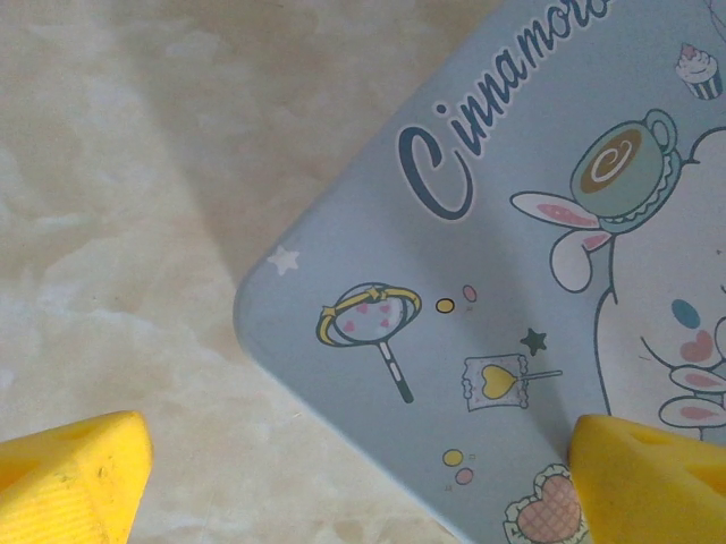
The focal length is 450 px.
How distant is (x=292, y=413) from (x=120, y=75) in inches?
5.68

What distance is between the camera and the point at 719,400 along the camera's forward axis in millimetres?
101

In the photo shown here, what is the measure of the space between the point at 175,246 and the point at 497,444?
127 millimetres

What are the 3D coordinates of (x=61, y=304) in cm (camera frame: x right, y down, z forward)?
(-10.1, 1.0, 15.2)

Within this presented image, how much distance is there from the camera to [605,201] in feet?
0.343

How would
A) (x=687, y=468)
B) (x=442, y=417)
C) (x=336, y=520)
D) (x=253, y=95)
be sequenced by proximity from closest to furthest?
(x=687, y=468), (x=442, y=417), (x=336, y=520), (x=253, y=95)

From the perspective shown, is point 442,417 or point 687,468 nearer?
point 687,468

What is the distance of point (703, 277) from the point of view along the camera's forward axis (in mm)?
105

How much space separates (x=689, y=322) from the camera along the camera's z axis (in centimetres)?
10.3

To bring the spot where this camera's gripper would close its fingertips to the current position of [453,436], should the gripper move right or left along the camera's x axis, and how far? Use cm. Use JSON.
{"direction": "right", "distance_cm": 1.9}

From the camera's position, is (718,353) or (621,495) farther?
(718,353)

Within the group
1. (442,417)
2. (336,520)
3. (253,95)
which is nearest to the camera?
(442,417)

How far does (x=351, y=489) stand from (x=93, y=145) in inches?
6.15

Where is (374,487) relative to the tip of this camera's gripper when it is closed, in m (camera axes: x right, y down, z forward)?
(0.006, 0.041, 0.063)

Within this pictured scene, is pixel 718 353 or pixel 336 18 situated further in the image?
pixel 336 18

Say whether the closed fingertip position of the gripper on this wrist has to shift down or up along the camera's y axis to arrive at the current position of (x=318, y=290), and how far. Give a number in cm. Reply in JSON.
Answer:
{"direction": "up", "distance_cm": 3.1}

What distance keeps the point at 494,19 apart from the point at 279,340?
0.092 meters

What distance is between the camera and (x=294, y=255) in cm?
9.2

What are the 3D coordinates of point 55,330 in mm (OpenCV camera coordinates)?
(-102, 19, 150)

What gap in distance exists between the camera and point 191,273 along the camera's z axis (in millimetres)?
161

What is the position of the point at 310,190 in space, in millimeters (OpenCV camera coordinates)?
(-18, -33, 174)

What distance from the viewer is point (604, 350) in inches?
3.86

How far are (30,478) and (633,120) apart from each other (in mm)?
143

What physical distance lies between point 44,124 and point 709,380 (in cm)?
22.0

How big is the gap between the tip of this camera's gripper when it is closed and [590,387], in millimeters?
51

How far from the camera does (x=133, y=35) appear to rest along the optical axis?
6.89 inches

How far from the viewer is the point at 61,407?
0.479 feet
